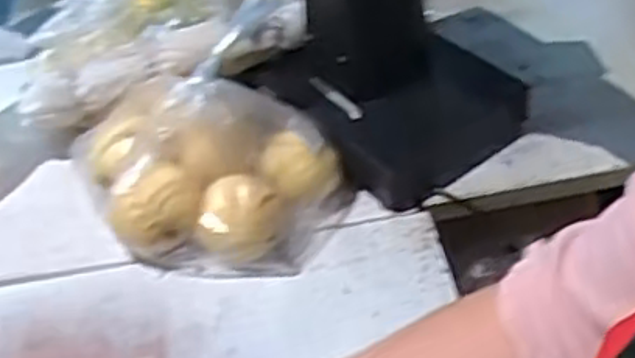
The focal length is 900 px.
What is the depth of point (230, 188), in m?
0.82
